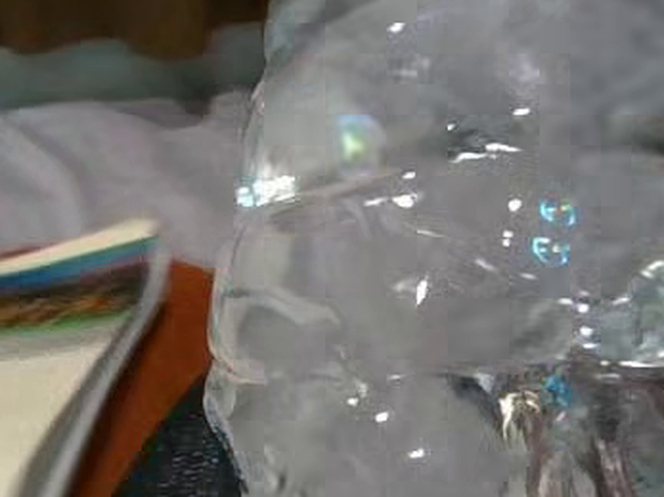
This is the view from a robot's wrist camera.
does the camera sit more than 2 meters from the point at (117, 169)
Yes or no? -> no
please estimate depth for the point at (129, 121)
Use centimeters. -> 99.5
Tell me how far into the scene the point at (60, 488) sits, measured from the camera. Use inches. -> 11.0
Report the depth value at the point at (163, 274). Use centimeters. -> 45.1
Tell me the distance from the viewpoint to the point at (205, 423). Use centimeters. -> 7.3
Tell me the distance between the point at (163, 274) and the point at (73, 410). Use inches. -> 5.4
